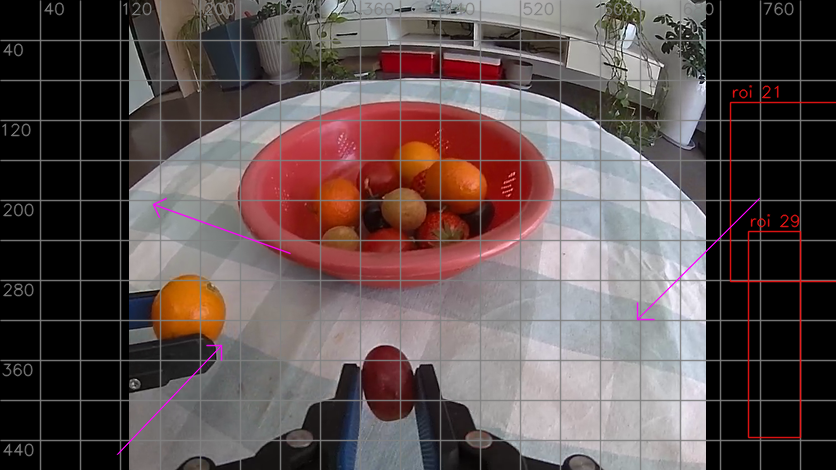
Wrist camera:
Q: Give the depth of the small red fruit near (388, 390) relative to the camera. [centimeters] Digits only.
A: 10.7
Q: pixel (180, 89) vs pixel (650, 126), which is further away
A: pixel (180, 89)
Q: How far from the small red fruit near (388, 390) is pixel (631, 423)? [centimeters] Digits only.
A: 13.9
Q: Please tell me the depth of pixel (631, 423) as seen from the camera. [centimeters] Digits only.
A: 13.8
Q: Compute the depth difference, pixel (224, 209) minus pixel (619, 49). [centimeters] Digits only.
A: -106.4
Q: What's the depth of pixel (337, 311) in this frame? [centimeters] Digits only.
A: 19.5
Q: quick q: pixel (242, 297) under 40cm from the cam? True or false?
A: true
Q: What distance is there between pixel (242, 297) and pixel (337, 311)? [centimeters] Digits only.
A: 6.9
